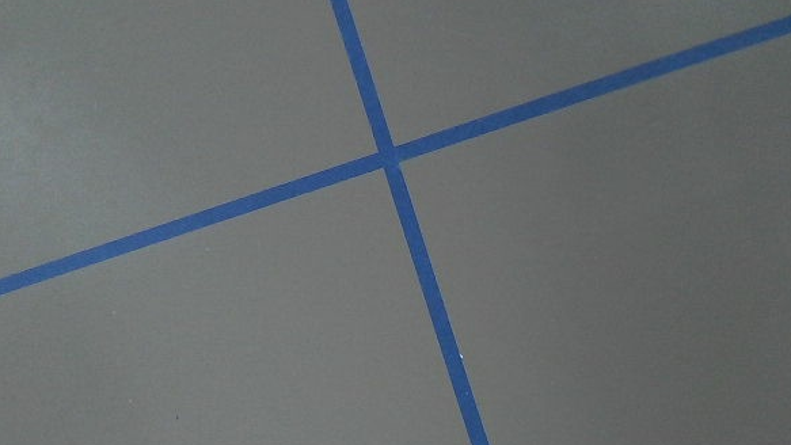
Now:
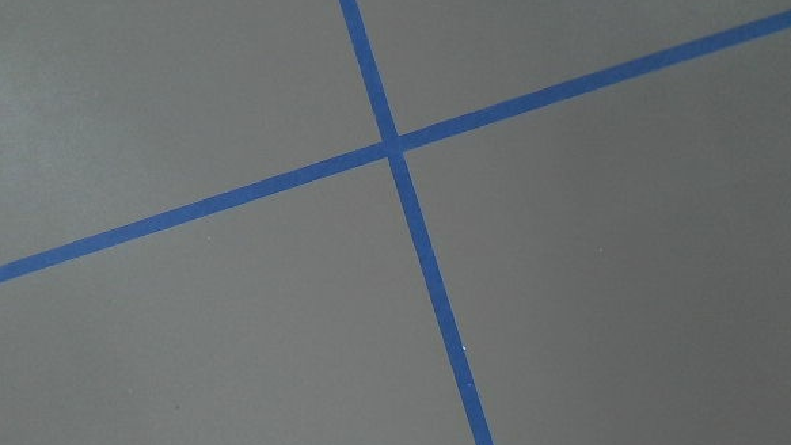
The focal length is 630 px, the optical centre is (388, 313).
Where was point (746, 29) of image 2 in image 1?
[738, 38]
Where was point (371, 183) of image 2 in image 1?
[367, 194]
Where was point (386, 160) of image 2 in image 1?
[381, 171]
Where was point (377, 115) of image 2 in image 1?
[373, 127]
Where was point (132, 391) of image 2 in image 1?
[131, 402]
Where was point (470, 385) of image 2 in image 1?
[467, 394]
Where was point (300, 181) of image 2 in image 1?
[297, 192]
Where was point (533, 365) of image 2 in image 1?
[530, 373]
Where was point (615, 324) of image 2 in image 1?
[611, 332]
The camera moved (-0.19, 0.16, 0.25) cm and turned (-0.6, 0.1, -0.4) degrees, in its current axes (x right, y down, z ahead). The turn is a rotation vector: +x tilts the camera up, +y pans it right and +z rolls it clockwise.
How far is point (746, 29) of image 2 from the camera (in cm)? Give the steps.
Match in image 1: (738, 38)
Lens distortion: small
With the camera's turn undone = (738, 38) rotated by (0.6, -0.1, 0.4) degrees = (740, 33)
Disparity in x = 740 - 746 = -6 px, too small to triangulate
Depth: about 36.6 cm
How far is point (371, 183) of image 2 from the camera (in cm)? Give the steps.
Match in image 1: (367, 194)
Lens distortion: small
With the camera's turn undone = (367, 194) rotated by (0.6, -0.1, 0.4) degrees = (367, 187)
Disparity in x = 367 - 371 = -4 px, too small to triangulate
Depth: about 38.2 cm
